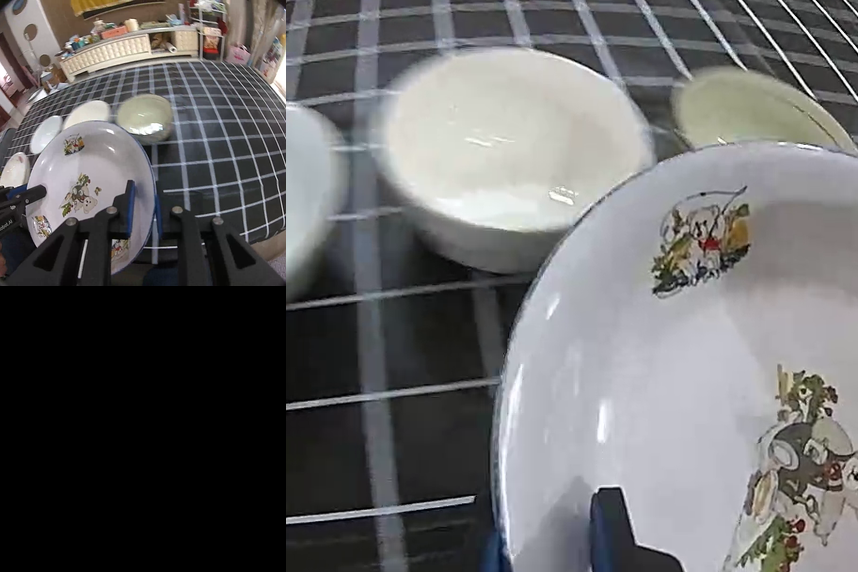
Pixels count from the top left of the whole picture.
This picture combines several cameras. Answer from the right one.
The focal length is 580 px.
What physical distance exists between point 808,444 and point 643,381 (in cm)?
5.1

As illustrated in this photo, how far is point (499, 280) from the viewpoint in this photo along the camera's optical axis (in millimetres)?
256

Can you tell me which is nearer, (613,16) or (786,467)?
(786,467)

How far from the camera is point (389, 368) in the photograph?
0.226 m

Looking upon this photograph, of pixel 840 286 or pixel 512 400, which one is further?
pixel 840 286

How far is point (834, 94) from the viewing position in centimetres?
39.5

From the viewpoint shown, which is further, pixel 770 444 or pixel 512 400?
pixel 770 444

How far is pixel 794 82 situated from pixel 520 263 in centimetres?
28.9

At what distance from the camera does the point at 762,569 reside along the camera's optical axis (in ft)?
0.417

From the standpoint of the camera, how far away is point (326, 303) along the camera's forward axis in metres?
0.237

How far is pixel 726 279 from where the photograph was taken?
6.35 inches

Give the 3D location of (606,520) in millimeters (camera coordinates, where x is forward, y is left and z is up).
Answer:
(101, -7, -43)

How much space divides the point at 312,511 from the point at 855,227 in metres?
0.213

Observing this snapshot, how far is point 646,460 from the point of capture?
0.135m

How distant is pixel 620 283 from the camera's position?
0.474 ft

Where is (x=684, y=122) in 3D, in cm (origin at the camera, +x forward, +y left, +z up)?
(25.5, -5.2, 7.6)

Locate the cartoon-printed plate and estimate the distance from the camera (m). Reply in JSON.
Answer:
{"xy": [802, 322], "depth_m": 0.162}

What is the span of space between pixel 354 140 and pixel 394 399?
15.1cm
